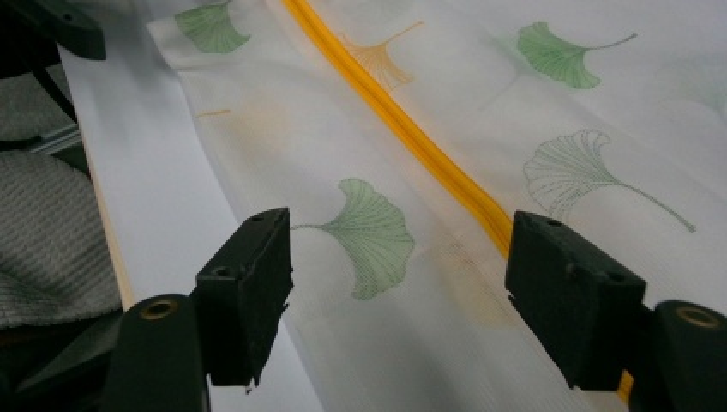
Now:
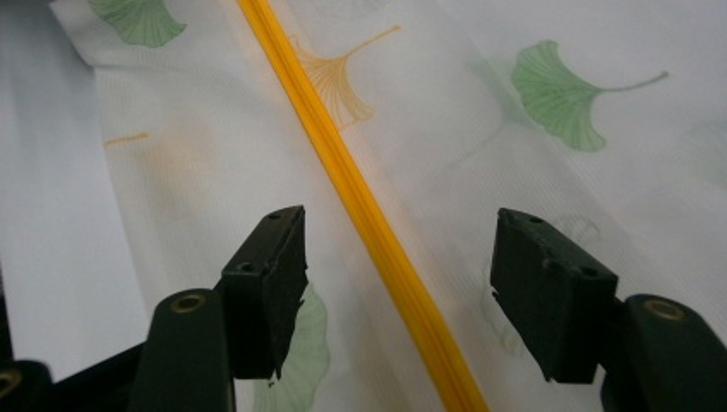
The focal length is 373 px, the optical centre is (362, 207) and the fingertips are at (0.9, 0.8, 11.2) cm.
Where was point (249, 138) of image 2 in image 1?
[314, 107]
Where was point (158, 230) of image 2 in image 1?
[246, 175]
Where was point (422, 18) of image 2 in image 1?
[439, 15]
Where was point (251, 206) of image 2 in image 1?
[323, 153]
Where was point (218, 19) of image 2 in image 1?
[276, 29]
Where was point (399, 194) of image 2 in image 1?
[444, 129]
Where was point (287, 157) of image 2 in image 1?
[348, 116]
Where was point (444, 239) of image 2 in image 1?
[487, 155]
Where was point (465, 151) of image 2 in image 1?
[490, 97]
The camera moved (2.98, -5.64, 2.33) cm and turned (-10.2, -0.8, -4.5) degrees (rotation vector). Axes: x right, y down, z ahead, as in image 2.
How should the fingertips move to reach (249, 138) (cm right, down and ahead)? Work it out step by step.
Match in image 1: (314, 107)
Lens distortion: small
With the camera's turn undone = (314, 107) rotated by (10.2, 0.8, 4.5) degrees = (327, 28)
Disparity in y = 28 - 138 = -110 px
Pixels from centre = 28 - 207 = -179 px
Depth = (focal length * move down - pixels from centre * move ahead) / disparity = (373 * (-5.64) - (-179) * 2.33) / (-110) = (-2103.72 - (-417.07)) / (-110) = -1686.65 / (-110) = 15.3 cm
Right of the camera = (x - centre x) * depth / focal length = (249 - 362) * 15.3 / 373 = -4.6 cm
Down from the camera = (y - centre y) * depth / focal length = (138 - 207) * 15.3 / 373 = -2.8 cm
Offset = (right, down, depth) - fingertips = (-4.6, -2.8, 15.3) - (0.9, 0.8, 11.2) = (-5.5, -3.6, 4.1) cm
Would the fingertips close on that exact spot? no
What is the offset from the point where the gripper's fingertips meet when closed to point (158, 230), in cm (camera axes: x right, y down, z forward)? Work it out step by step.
Match in image 1: (246, 175)
Lens distortion: small
With the camera's turn undone = (246, 175) rotated by (10.2, 0.8, 4.5) degrees = (253, 97)
Disparity in y = 97 - 230 = -133 px
Pixels from centre = 97 - 207 = -110 px
Depth = (focal length * move down - pixels from centre * move ahead) / disparity = (373 * (-5.64) - (-110) * 2.33) / (-133) = (-2103.72 - (-256.3)) / (-133) = -1847.42 / (-133) = 13.9 cm
Right of the camera = (x - centre x) * depth / focal length = (158 - 362) * 13.9 / 373 = -7.6 cm
Down from the camera = (y - centre y) * depth / focal length = (230 - 207) * 13.9 / 373 = 0.9 cm
Offset = (right, down, depth) - fingertips = (-7.6, 0.9, 13.9) - (0.9, 0.8, 11.2) = (-8.5, 0.1, 2.7) cm
Would the fingertips close on that exact spot? no
